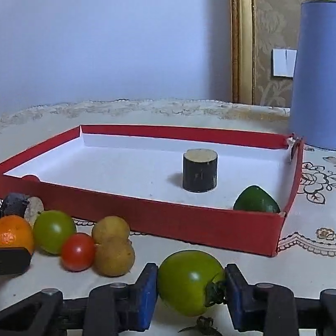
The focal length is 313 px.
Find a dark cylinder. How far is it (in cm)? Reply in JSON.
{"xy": [199, 171], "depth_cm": 29.7}
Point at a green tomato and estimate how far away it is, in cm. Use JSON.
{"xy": [190, 282], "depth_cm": 12.8}
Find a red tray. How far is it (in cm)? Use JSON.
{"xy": [153, 213], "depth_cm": 23.1}
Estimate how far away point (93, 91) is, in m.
1.092
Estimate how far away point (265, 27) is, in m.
0.851
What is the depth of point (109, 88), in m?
1.083
